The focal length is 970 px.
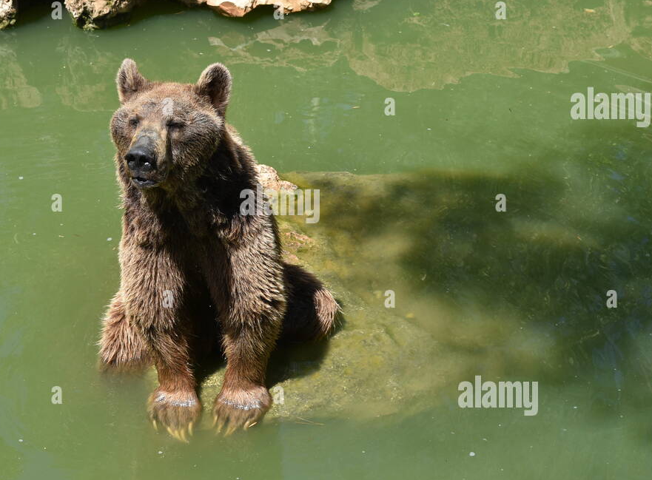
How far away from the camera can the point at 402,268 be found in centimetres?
884

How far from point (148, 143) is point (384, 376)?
2866mm

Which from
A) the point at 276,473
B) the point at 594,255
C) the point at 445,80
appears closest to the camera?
the point at 276,473

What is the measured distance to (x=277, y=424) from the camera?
7408 mm

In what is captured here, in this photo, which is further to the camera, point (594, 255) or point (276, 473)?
point (594, 255)

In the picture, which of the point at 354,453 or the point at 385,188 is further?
the point at 385,188

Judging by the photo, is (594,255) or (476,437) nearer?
(476,437)

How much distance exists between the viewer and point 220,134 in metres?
6.53

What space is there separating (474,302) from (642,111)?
421cm

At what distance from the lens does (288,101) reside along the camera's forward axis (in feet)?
39.2

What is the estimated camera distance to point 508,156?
10659 mm

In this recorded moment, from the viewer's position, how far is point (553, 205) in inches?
387

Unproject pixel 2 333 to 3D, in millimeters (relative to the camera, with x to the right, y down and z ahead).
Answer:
(-2800, 814, 8284)

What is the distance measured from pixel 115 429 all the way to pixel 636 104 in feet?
23.8

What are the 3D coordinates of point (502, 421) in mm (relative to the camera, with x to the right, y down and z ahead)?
(1344, 1380, 7463)

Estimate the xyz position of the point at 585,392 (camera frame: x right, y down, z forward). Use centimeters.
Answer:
(202, 119, 767)

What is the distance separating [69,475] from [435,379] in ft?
9.51

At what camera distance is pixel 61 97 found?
12.0 metres

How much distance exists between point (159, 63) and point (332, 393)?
6.55 meters

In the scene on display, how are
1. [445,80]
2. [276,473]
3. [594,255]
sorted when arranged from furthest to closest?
[445,80] > [594,255] > [276,473]

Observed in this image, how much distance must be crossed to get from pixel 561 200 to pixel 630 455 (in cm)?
339

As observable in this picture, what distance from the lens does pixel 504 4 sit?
13.8 metres

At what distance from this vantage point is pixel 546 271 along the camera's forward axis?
29.1 ft
